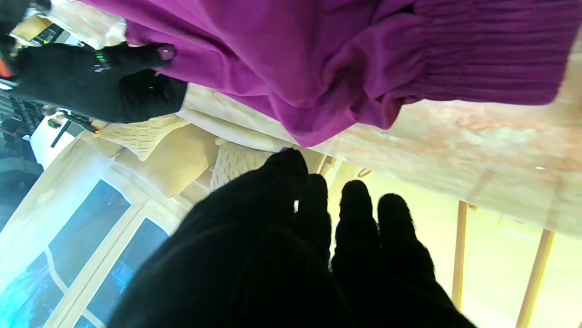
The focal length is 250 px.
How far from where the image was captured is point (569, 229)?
0.247 metres

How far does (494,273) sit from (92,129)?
1048 millimetres

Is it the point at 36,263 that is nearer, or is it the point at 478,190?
the point at 478,190

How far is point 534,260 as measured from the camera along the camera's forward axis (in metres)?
0.322

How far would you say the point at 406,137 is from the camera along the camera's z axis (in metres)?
0.236

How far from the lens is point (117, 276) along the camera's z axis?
538mm

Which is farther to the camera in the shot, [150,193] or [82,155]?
[82,155]

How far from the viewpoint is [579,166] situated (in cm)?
15.2

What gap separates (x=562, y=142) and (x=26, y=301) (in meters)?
1.009

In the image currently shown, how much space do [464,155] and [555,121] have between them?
0.272 feet

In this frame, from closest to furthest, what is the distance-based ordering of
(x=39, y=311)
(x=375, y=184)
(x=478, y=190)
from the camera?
(x=478, y=190), (x=375, y=184), (x=39, y=311)

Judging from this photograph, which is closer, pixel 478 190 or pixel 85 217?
pixel 478 190

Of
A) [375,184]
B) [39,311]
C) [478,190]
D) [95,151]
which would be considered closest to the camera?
[478,190]

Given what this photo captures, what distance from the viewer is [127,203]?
0.629m

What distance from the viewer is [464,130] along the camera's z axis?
0.179 meters

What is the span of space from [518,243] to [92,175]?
0.993 m

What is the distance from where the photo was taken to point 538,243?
32.4cm

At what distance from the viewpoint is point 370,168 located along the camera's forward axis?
398mm

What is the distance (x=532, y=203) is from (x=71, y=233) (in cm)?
93.1

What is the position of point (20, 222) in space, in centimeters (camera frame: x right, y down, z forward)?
(-82.7, 18.7, 73.9)

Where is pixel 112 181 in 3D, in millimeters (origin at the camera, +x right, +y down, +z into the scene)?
(-508, 58, 693)

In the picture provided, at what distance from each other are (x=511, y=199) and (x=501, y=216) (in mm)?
129

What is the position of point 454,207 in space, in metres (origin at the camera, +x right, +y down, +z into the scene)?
(0.253, 0.073, 0.390)
